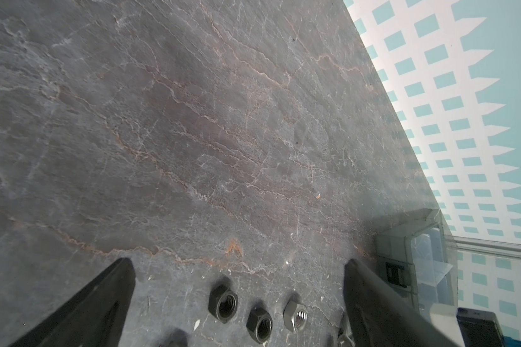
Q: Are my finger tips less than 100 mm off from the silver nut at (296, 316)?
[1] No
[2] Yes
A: [1] No
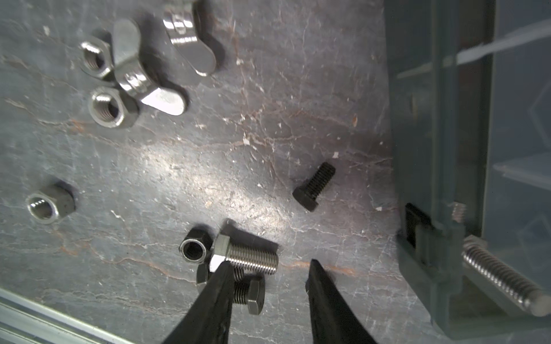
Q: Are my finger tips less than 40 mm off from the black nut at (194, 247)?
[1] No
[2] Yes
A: [1] No
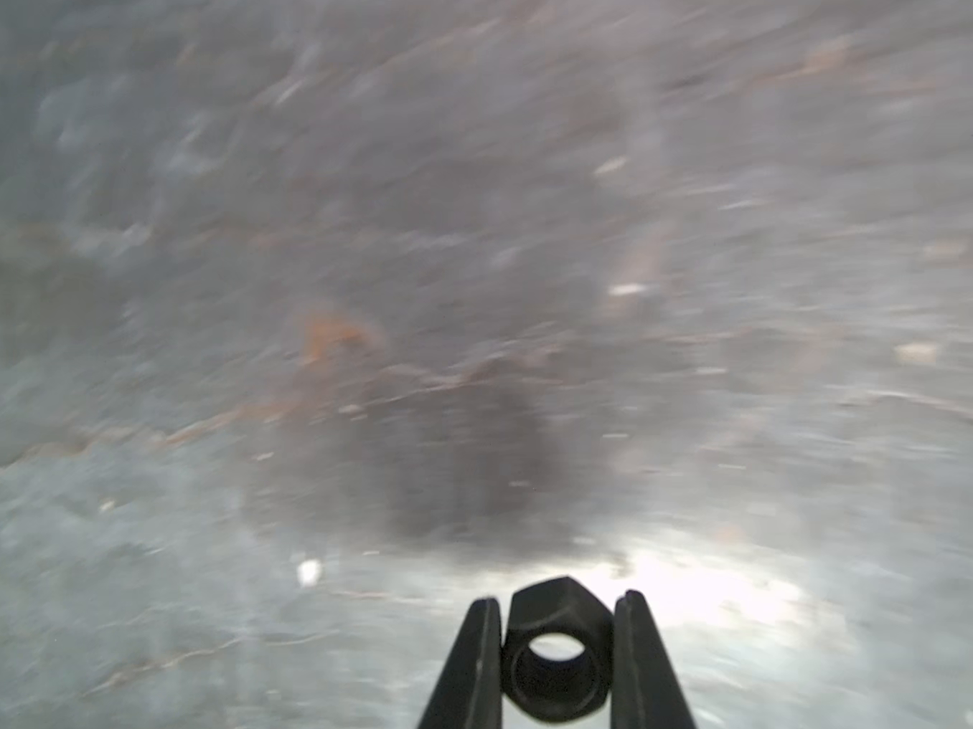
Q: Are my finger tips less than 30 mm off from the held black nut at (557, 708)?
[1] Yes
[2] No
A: [1] Yes
